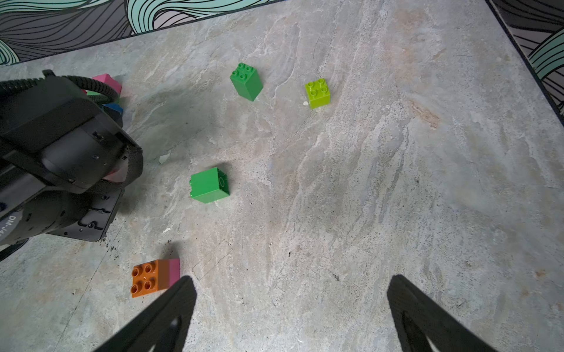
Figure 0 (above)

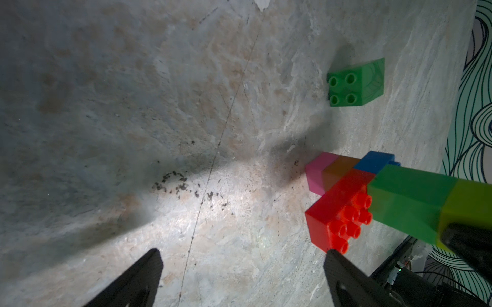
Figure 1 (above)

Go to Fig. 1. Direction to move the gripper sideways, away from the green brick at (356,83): left.
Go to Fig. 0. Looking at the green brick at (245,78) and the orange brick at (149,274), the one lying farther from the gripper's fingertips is the green brick.
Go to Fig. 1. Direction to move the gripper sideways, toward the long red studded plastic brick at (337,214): right.
